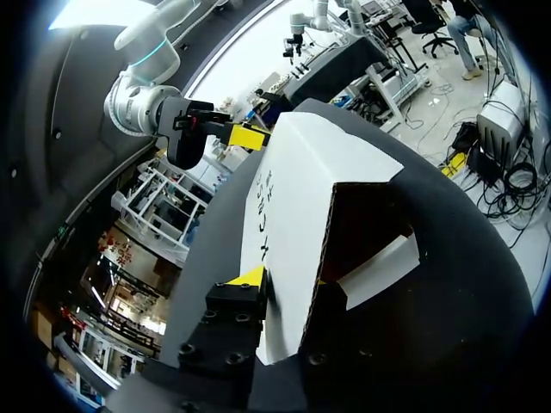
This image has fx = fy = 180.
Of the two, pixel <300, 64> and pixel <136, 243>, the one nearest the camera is pixel <300, 64>.
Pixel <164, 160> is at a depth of 3.6 meters.
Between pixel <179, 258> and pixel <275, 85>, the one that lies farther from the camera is pixel <275, 85>.
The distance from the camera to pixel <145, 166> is 3.2 meters.
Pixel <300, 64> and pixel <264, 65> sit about 3.3 meters from each other.
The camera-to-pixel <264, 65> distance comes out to 3.7 meters.
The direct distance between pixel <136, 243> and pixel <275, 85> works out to 4.7 meters.
